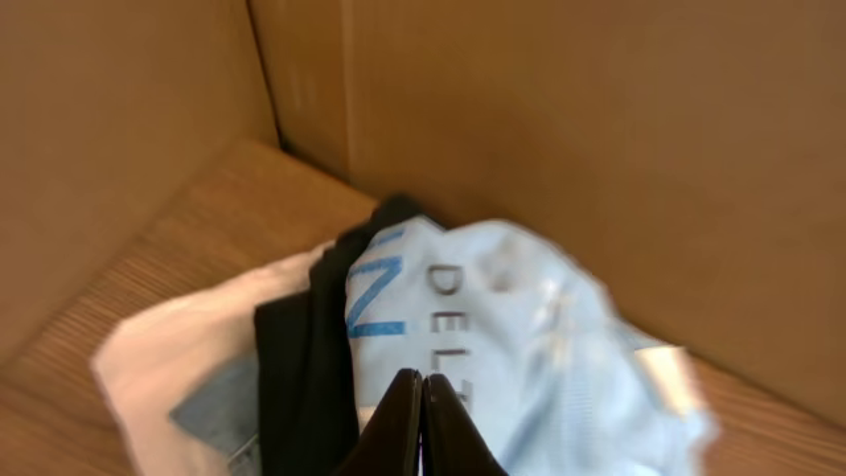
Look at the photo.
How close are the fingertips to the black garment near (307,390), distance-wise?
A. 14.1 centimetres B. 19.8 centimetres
A
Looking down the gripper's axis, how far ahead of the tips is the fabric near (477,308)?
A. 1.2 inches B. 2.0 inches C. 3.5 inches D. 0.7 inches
C
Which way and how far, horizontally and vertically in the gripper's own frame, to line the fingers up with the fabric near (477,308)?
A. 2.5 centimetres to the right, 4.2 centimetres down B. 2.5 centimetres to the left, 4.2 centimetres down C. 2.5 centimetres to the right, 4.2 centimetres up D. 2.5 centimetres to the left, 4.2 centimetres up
A
